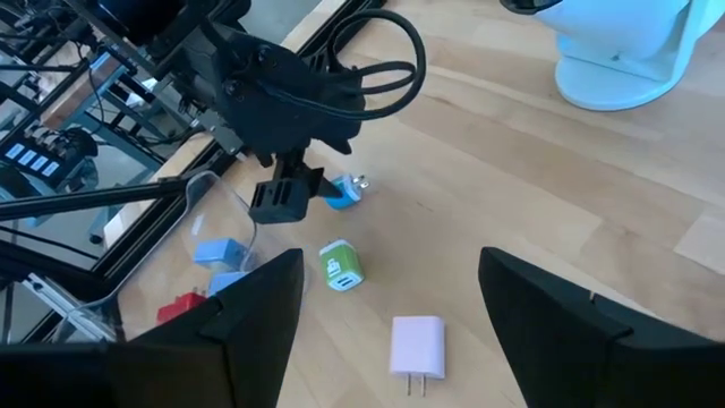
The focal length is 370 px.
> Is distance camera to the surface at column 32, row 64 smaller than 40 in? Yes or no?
no
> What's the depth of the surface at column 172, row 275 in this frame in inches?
21.1
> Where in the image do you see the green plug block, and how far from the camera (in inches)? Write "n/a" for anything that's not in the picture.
column 341, row 266, 14.2 in
